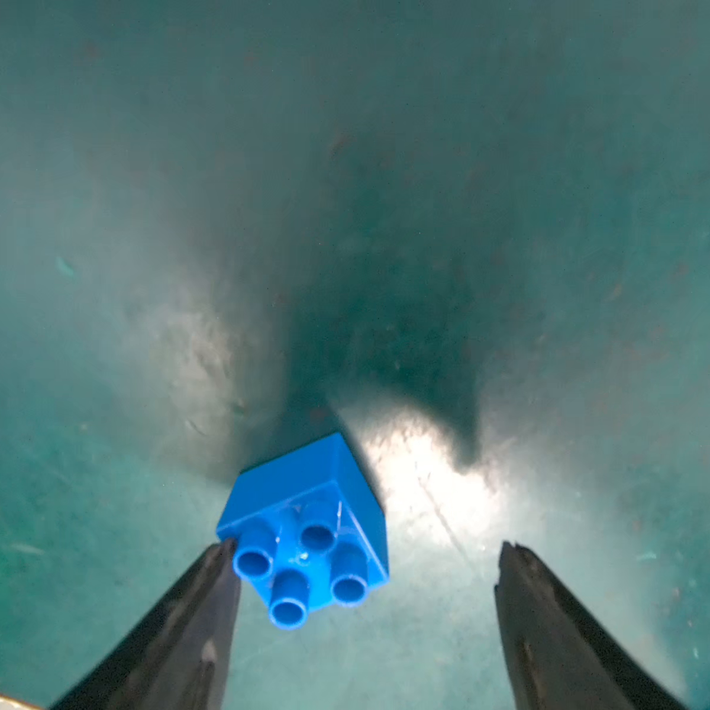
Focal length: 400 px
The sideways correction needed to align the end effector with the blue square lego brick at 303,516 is 15 mm to the left.
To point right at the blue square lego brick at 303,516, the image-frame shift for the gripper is up.
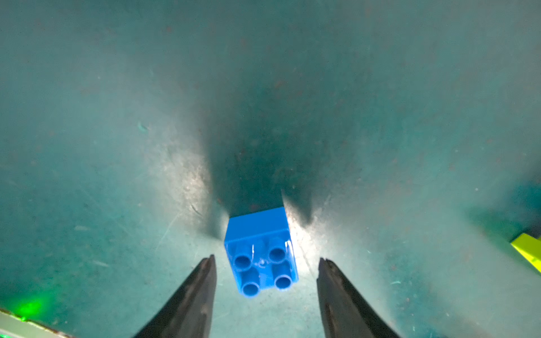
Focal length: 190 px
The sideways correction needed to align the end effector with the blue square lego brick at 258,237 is 4 mm to the left.
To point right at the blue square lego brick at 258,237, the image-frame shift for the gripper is up.
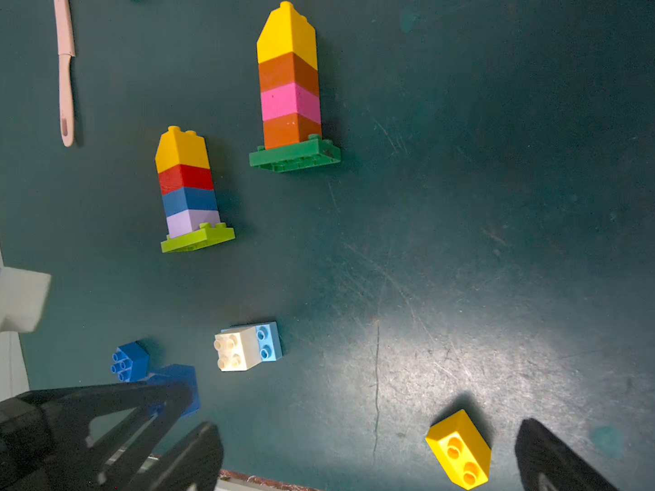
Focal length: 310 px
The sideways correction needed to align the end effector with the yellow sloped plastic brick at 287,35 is 54 mm to the left.
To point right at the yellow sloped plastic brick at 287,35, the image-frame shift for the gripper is up.
